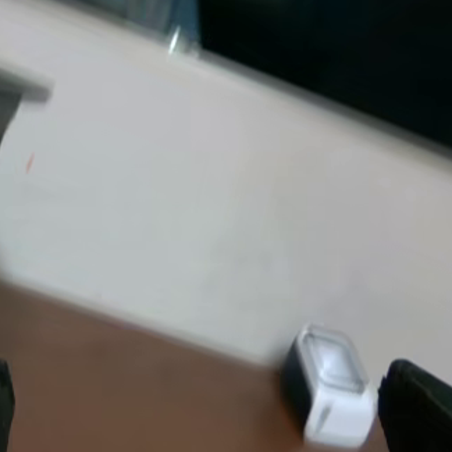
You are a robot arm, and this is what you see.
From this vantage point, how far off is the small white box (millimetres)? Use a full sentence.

From the viewpoint of this photo, the small white box is 531 millimeters away.

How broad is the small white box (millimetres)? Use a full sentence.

The width across the small white box works out to 105 millimeters.

